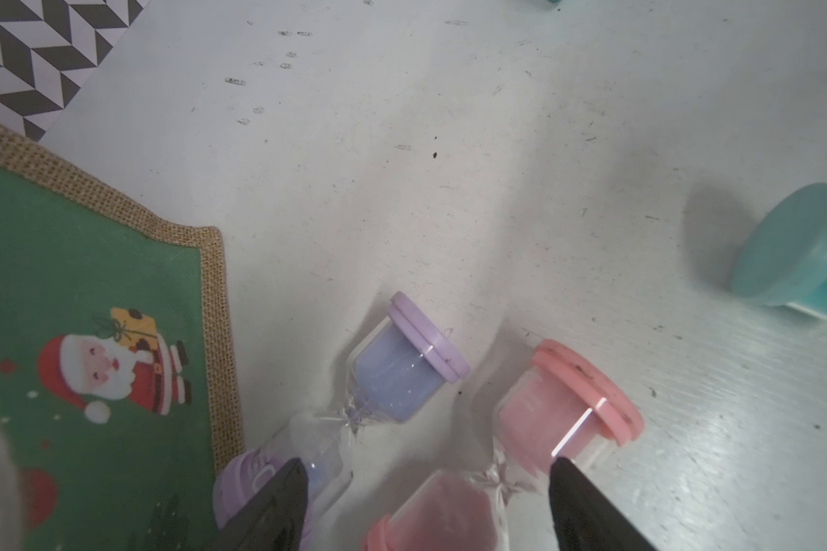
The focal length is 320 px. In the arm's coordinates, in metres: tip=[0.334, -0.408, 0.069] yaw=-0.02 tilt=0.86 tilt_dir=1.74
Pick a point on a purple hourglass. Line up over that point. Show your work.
Purple hourglass: at (399, 369)
Going straight down, the gripper lands at: (430, 442)
Gap right in the image ≈ -0.008 m
Gap up in the image ≈ 0.027 m
Image right, in the arm's axes = (cos(yaw), sin(yaw)) = (cos(-0.02), sin(-0.02)) = (1.000, -0.020)
Image up, in the arm's axes = (-sin(yaw), cos(yaw)) = (0.020, 1.000)
Move = gap right × image right + gap up × image up = -0.008 × (1.000, -0.020) + 0.027 × (0.020, 1.000) = (-0.007, 0.027) m
Target = tip + move = (0.334, -0.408) + (-0.007, 0.027) = (0.327, -0.381) m
Length of the move = √((-0.007)² + 0.027²) = 0.028 m
Lined up before the move (within 0.02 m)? 0.028 ≥ 0.02, so no
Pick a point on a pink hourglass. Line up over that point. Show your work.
Pink hourglass: at (553, 413)
Going straight down, the gripper lands at: (430, 442)
Gap right in the image ≈ 0.048 m
Gap up in the image ≈ 0.012 m
Image right, in the arm's axes = (cos(yaw), sin(yaw)) = (cos(-0.02), sin(-0.02)) = (1.000, -0.020)
Image up, in the arm's axes = (-sin(yaw), cos(yaw)) = (0.020, 1.000)
Move = gap right × image right + gap up × image up = 0.048 × (1.000, -0.020) + 0.012 × (0.020, 1.000) = (0.048, 0.011) m
Target = tip + move = (0.334, -0.408) + (0.048, 0.011) = (0.382, -0.397) m
Length of the move = √(0.048² + 0.011²) = 0.049 m
Lined up before the move (within 0.02 m)? 0.049 ≥ 0.02, so no
